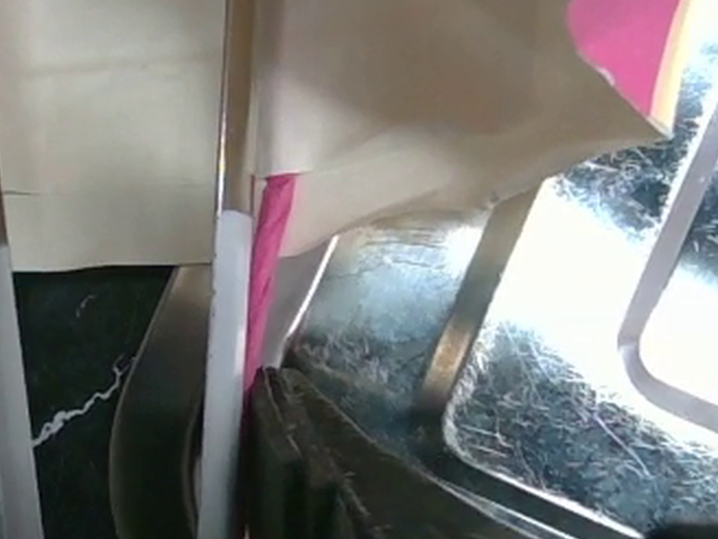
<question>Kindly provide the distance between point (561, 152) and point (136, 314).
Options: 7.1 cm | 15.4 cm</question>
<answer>7.1 cm</answer>
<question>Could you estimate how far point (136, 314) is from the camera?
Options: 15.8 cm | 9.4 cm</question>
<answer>15.8 cm</answer>
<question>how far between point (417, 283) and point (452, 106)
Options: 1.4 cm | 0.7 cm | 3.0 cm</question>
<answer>3.0 cm</answer>
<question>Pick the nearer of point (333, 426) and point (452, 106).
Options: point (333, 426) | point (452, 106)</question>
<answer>point (333, 426)</answer>
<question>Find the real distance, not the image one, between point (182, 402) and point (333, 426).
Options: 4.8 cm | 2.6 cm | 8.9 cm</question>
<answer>4.8 cm</answer>
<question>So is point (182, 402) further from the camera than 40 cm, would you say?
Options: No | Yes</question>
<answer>No</answer>
